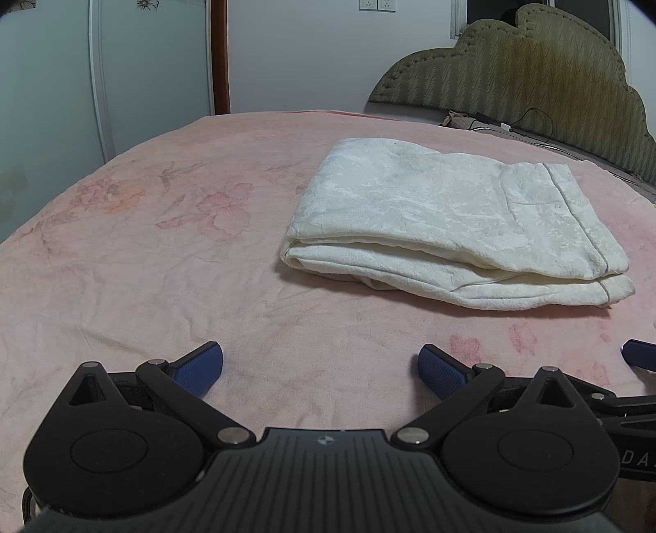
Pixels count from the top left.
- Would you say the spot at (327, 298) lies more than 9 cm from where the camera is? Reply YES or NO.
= YES
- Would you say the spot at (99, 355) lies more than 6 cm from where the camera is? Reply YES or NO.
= YES
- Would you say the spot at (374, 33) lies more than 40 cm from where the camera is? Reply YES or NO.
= YES
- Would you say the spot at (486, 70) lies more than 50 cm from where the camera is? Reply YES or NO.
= YES
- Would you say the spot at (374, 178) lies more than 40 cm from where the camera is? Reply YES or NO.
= NO
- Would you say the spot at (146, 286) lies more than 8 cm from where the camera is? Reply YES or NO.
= YES
